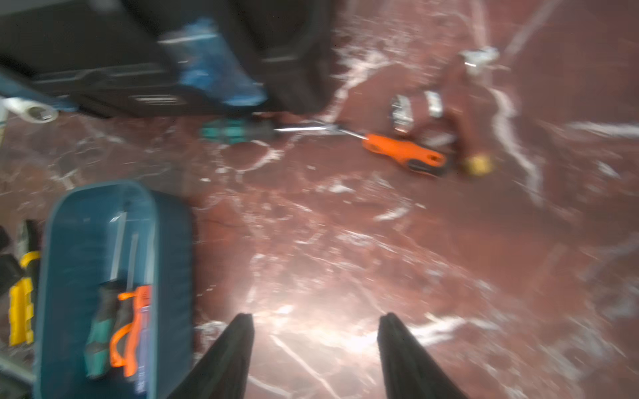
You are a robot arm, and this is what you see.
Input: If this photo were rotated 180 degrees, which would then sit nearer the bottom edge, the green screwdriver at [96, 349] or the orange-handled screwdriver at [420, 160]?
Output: the orange-handled screwdriver
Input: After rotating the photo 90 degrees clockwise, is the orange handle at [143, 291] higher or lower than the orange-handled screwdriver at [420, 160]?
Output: higher
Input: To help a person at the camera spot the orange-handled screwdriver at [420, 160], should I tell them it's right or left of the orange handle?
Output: right
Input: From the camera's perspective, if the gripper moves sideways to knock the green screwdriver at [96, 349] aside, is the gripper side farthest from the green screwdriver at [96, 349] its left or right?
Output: right
